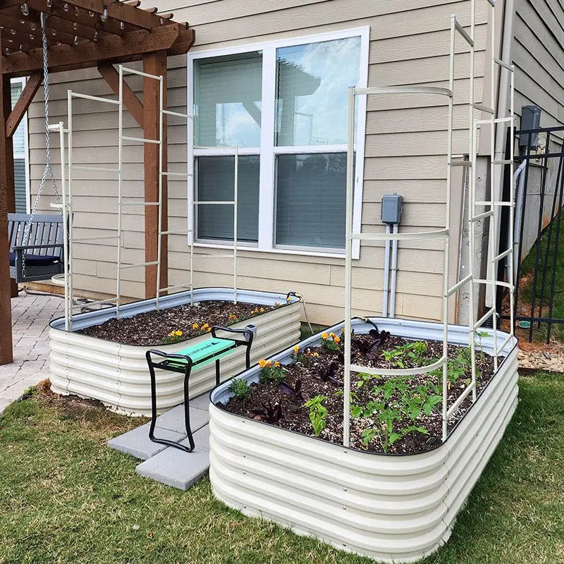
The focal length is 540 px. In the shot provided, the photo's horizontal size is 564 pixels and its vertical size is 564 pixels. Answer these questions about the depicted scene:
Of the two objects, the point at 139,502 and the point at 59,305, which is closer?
the point at 139,502

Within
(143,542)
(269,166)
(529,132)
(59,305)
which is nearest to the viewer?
(143,542)

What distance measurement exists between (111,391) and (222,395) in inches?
39.0

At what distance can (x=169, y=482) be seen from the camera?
2.53 meters

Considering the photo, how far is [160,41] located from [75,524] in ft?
13.8

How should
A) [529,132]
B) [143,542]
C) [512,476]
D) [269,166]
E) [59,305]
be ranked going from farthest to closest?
[59,305] → [269,166] → [529,132] → [512,476] → [143,542]

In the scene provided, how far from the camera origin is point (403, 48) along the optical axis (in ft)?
14.1

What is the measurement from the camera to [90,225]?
20.9 feet

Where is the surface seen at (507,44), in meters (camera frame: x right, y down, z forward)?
(1.68, -1.78, 4.06)

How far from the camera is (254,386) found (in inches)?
116

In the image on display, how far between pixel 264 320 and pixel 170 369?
1.37 metres

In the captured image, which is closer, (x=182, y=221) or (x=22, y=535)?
(x=22, y=535)

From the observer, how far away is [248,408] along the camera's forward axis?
270 centimetres

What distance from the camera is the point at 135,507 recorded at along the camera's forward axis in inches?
92.7

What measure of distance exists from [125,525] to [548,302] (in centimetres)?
440

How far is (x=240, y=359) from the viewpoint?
3.82m

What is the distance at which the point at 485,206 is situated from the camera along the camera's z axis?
435 cm

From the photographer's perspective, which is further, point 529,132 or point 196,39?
point 196,39

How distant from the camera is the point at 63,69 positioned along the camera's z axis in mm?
6117

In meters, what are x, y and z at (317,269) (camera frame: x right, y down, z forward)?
(0.32, -0.11, 4.90)

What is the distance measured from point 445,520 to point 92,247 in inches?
211

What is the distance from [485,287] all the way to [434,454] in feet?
9.02

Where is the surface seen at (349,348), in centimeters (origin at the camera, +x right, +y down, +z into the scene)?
(25, 25, 205)
